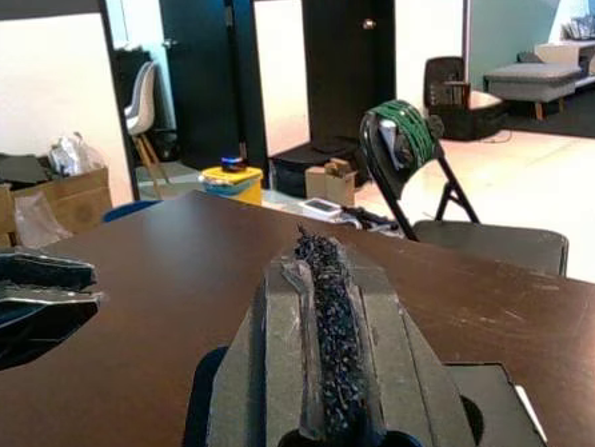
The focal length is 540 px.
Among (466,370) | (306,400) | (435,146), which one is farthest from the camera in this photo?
(435,146)

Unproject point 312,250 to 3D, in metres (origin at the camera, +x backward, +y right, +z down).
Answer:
(-0.103, 0.003, 0.005)

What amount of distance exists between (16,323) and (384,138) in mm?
968

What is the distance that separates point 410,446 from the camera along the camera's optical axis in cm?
6.9

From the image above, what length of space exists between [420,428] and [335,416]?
0.035ft

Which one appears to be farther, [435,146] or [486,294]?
[435,146]

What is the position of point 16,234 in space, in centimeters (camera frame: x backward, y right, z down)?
(-158.0, -84.8, 3.3)

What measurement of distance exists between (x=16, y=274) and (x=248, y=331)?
0.504 ft

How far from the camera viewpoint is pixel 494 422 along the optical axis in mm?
345

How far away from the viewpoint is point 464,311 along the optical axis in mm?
467

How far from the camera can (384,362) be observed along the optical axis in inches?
3.09

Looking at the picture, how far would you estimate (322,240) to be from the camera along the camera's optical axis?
0.351ft

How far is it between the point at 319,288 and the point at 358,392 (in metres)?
0.022

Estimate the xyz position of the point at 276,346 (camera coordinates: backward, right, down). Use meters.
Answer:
(-0.077, -0.003, 0.017)

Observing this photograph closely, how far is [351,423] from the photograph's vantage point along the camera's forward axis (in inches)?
2.85

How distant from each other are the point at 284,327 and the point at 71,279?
0.155 metres

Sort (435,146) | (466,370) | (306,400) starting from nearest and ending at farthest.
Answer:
1. (306,400)
2. (466,370)
3. (435,146)

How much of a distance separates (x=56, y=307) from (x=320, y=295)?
123mm

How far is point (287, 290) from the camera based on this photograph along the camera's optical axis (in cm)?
8.9

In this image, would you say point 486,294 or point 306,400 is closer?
point 306,400

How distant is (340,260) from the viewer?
98mm

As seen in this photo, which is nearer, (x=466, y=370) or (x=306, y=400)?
(x=306, y=400)

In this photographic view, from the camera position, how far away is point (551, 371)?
15.35 inches
